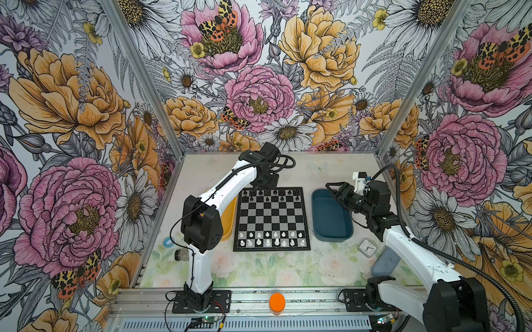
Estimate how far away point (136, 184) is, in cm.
88.3
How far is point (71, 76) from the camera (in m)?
0.594
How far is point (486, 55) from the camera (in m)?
0.659
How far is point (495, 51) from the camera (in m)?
0.636
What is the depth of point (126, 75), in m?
0.825
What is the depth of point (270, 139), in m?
1.206
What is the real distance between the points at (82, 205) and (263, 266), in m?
0.636
